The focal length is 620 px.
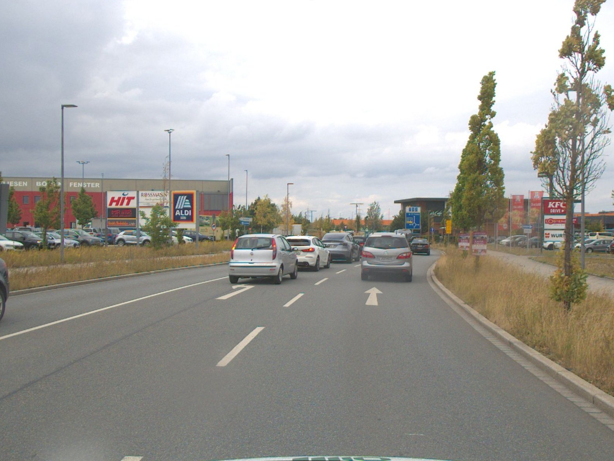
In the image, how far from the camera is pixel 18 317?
36.2 feet

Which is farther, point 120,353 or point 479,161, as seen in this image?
point 479,161

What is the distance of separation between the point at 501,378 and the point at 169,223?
35.4 metres

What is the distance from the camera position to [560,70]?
10531mm

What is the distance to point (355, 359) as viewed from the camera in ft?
25.1

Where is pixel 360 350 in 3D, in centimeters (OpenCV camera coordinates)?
(72, 152, 828)

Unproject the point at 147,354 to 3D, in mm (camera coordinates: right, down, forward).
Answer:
(-1979, 1463, 7681)

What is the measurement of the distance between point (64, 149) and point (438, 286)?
19.3 metres

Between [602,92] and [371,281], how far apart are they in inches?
436

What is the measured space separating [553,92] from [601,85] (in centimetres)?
78

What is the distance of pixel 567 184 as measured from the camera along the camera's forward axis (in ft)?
35.5

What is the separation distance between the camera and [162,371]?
6.82m

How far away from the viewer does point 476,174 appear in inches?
898

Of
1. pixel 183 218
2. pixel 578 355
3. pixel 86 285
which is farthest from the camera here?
pixel 183 218

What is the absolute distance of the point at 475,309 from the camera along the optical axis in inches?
494

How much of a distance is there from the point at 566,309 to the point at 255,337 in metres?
5.08

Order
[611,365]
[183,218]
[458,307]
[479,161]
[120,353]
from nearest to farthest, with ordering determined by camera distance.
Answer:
[611,365] < [120,353] < [458,307] < [479,161] < [183,218]

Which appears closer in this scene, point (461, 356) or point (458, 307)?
point (461, 356)

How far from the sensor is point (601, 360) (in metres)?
6.84

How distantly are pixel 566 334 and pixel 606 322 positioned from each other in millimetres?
1314

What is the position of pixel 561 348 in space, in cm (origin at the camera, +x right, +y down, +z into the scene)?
(322, 142, 785)

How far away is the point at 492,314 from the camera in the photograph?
1136 cm
